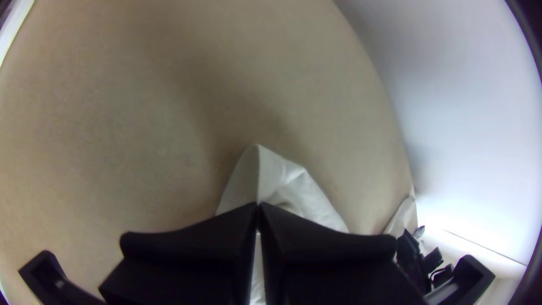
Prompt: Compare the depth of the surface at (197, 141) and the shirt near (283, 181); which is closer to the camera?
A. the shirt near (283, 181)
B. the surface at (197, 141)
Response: B.

